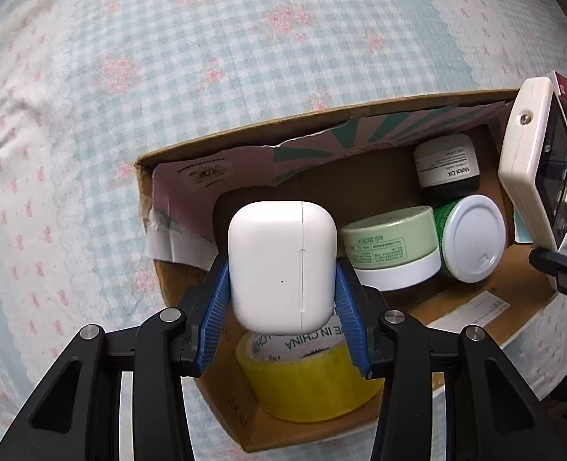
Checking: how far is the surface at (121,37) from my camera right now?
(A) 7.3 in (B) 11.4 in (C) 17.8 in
(A)

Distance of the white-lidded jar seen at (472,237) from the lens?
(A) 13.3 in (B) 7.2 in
(B)

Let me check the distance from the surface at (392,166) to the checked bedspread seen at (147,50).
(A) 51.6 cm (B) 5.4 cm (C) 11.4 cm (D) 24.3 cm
(D)

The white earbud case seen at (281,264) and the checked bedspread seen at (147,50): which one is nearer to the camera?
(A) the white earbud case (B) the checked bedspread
(A)

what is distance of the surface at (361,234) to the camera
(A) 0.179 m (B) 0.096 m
(A)

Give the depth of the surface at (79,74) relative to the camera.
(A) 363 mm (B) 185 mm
(B)

